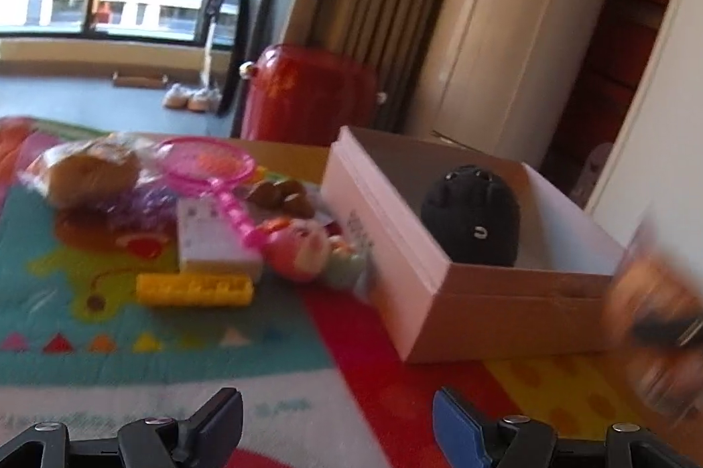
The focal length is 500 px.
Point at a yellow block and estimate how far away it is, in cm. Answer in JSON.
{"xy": [194, 290], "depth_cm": 26.4}
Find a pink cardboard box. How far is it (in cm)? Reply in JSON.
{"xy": [402, 248], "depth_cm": 28.7}
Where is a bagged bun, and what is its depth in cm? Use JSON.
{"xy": [94, 175], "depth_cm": 29.6}
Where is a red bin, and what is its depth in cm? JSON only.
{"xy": [308, 91], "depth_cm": 91.2}
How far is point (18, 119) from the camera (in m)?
0.41
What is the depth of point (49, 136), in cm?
38.7
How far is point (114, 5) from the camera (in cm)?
228.9
